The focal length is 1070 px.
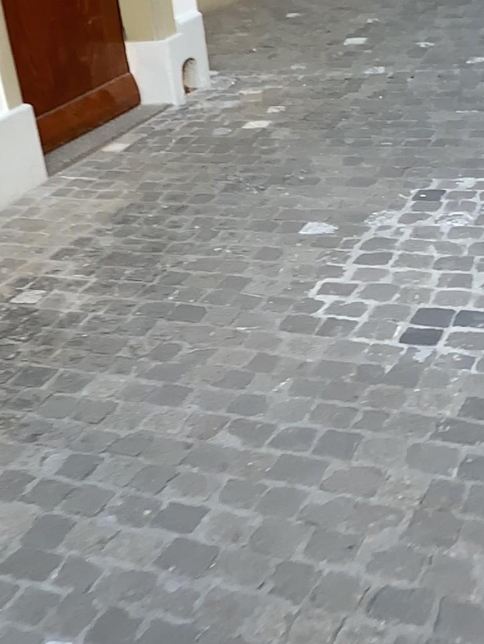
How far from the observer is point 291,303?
2.94m

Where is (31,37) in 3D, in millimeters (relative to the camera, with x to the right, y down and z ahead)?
(-871, -1175, 4403)

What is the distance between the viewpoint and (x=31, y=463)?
2364 millimetres

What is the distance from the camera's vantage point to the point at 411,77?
486 cm

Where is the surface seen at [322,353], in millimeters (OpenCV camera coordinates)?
(196, 77, 2663)

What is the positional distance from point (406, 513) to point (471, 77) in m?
3.12

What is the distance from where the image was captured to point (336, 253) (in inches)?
127

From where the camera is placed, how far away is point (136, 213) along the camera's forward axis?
375 cm

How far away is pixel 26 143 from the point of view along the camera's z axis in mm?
4091

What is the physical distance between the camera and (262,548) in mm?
2012

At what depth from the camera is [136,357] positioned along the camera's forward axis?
275 centimetres

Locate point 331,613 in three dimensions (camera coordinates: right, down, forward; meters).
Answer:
(0.15, 0.50, 1.84)

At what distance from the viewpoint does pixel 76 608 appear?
1912 mm
